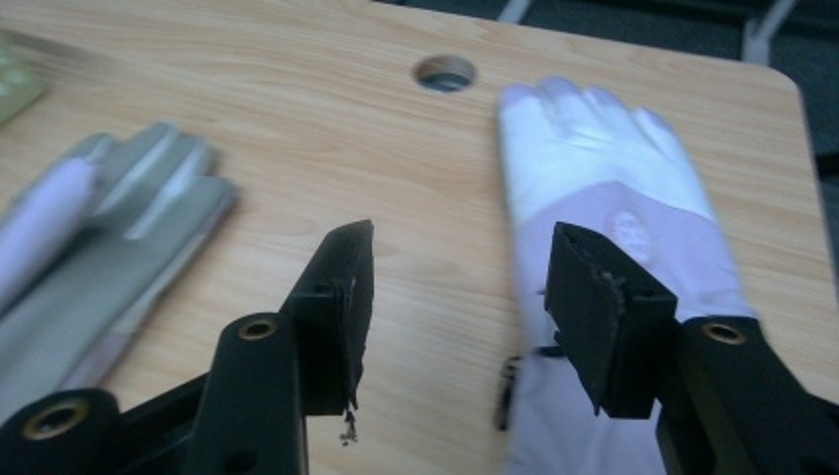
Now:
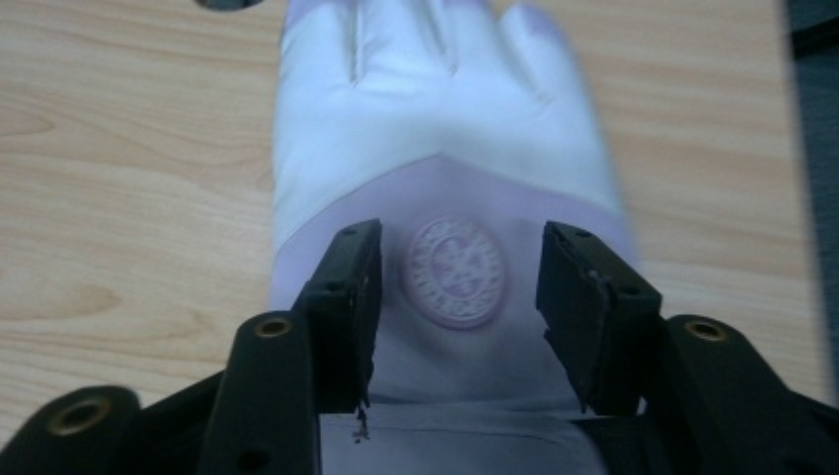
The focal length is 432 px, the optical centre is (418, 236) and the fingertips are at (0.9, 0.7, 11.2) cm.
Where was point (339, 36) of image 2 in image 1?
[545, 115]
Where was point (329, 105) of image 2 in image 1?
[549, 150]
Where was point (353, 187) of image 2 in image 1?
[569, 193]
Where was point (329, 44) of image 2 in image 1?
[541, 118]
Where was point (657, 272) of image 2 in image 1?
[742, 270]
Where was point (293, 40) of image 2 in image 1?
[514, 115]
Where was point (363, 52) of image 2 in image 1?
[561, 125]
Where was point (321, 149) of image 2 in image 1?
[547, 172]
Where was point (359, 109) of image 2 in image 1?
[570, 153]
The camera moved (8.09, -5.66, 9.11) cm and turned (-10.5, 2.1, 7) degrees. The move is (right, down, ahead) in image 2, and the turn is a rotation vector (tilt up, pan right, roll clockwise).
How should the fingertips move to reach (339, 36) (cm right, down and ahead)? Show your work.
In image 1: (545, 115)
Lens distortion: small
With the camera's turn undone = (545, 115) rotated by (10.5, -2.1, -7) degrees = (515, 11)
Shift in x = 515 - 339 = 176 px
Pixels from centre = 515 - 418 = 97 px
Depth = (focal length * move right - pixels from centre * move ahead) / shift = (432 * 8.09 - 97 * 9.11) / 176 = (3494.88 - 883.67) / 176 = 2611.21 / 176 = 14.8 cm
Right of the camera = (x - centre x) * depth / focal length = (339 - 418) * 14.8 / 432 = -2.7 cm
Down from the camera = (y - centre y) * depth / focal length = (36 - 236) * 14.8 / 432 = -6.9 cm
Offset = (right, down, depth) - fingertips = (-2.7, -6.9, 14.8) - (0.9, 0.7, 11.2) = (-3.6, -7.6, 3.6) cm
If I closed now, would that point be between the fingertips? no
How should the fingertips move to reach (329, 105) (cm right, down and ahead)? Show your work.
In image 1: (549, 150)
Lens distortion: small
With the camera's turn undone = (549, 150) rotated by (10.5, -2.1, -7) degrees = (522, 50)
Shift in x = 522 - 329 = 193 px
Pixels from centre = 522 - 418 = 104 px
Depth = (focal length * move right - pixels from centre * move ahead) / shift = (432 * 8.09 - 104 * 9.11) / 193 = (3494.88 - 947.44) / 193 = 2547.44 / 193 = 13.2 cm
Right of the camera = (x - centre x) * depth / focal length = (329 - 418) * 13.2 / 432 = -2.7 cm
Down from the camera = (y - centre y) * depth / focal length = (105 - 236) * 13.2 / 432 = -4.0 cm
Offset = (right, down, depth) - fingertips = (-2.7, -4.0, 13.2) - (0.9, 0.7, 11.2) = (-3.6, -4.7, 2.0) cm
If I closed now, would that point be between the fingertips? no
